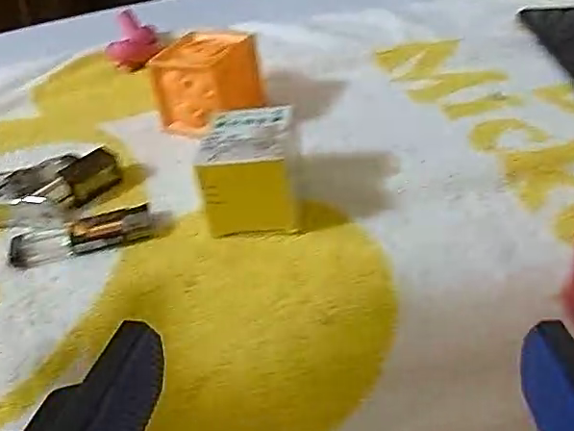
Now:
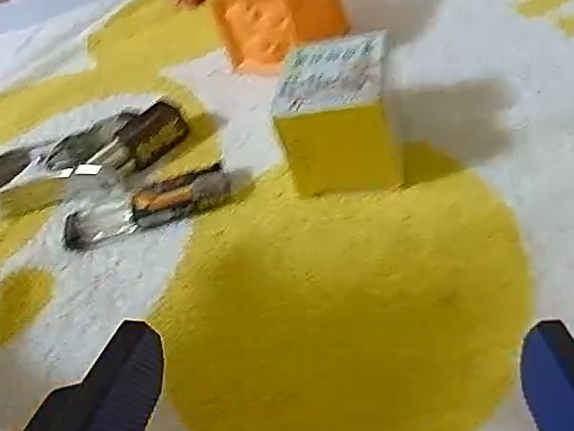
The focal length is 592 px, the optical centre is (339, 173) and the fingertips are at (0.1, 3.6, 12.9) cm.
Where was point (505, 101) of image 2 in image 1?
[391, 169]
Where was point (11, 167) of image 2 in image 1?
out of view
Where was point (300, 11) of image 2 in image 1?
[225, 83]
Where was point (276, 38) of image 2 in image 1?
[202, 105]
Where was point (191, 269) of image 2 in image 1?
[117, 289]
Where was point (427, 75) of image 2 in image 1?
[327, 146]
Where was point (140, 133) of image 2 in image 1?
[80, 174]
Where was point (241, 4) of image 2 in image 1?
[175, 73]
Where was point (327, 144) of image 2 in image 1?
[237, 193]
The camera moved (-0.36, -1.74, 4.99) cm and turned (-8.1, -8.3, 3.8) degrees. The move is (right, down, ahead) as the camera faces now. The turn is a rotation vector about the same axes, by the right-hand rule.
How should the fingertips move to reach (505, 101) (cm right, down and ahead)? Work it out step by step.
Same point in image 1: (391, 169)
Lens distortion: too large to triangulate
Depth ~ 26.4 cm
Right of the camera ~ 7.7 cm
Down from the camera ~ -3.3 cm
Offset = (right, down, depth) - fingertips = (7.7, -3.3, 26.4) - (0.1, 3.6, 12.9) = (7.6, -6.9, 13.5) cm
Between the fingers? no
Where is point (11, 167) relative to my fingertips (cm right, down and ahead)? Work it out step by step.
Same point in image 1: out of view, so can't triangulate
Depth ~ 30.8 cm
Right of the camera ~ -19.2 cm
Down from the camera ~ -0.3 cm
Offset = (right, down, depth) - fingertips = (-19.2, -0.3, 30.8) - (0.1, 3.6, 12.9) = (-19.3, -3.9, 17.9) cm
Between the fingers? no
